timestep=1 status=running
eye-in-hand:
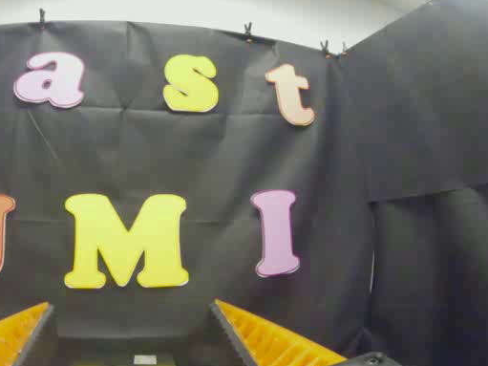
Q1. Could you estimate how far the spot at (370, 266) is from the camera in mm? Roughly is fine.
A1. about 1083mm

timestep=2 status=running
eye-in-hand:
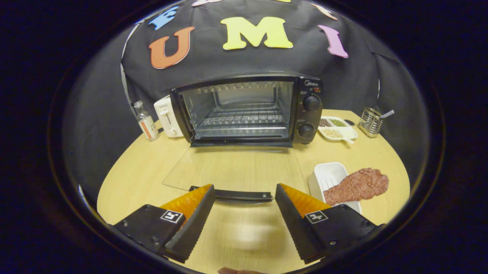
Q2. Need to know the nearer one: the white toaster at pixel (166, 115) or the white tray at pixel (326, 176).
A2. the white tray

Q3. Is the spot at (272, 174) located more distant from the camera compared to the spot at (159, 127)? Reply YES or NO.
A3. NO

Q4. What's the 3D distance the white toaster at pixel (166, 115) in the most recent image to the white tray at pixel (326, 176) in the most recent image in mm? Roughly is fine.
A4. about 466mm

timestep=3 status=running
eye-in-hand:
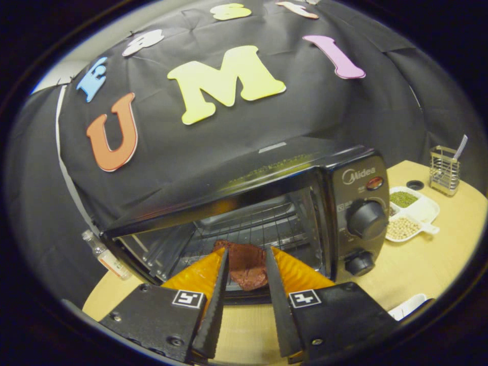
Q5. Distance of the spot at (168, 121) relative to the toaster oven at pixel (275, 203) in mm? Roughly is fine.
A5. about 426mm

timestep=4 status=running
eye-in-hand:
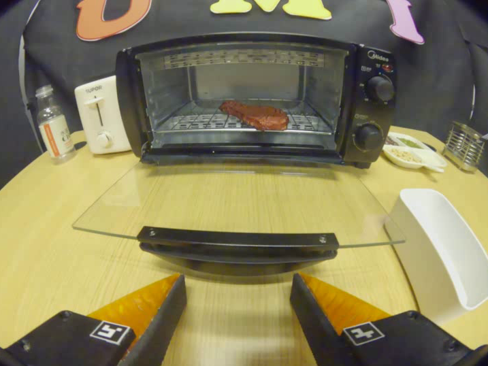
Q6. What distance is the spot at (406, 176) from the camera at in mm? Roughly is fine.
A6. about 276mm

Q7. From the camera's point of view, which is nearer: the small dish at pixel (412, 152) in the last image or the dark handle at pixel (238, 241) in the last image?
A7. the dark handle

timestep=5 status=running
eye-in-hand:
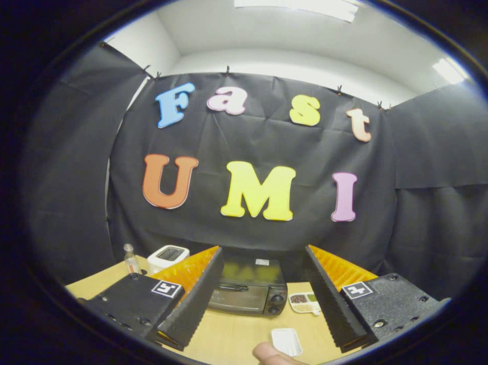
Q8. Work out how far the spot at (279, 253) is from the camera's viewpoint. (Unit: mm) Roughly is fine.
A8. about 698mm

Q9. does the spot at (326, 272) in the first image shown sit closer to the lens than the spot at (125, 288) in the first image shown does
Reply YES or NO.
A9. NO

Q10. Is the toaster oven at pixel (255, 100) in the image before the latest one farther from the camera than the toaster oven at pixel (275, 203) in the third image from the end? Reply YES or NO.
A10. YES

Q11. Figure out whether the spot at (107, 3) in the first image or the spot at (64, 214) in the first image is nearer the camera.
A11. the spot at (64, 214) in the first image

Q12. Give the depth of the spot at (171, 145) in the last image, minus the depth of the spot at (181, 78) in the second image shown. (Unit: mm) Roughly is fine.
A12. 290mm

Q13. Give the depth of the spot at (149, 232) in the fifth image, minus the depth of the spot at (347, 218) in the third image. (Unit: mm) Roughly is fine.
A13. 600mm

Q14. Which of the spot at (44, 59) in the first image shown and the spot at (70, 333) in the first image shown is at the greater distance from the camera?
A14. the spot at (44, 59) in the first image shown

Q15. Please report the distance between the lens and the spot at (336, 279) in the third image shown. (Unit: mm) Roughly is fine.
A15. about 134mm

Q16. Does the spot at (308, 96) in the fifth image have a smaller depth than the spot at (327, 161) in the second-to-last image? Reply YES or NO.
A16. NO

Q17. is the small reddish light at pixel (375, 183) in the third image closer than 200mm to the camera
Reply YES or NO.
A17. YES

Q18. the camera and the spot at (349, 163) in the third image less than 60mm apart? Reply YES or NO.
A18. NO

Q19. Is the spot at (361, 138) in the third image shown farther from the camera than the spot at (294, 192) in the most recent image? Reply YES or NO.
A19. NO

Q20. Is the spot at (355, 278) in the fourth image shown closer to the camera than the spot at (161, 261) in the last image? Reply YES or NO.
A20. YES

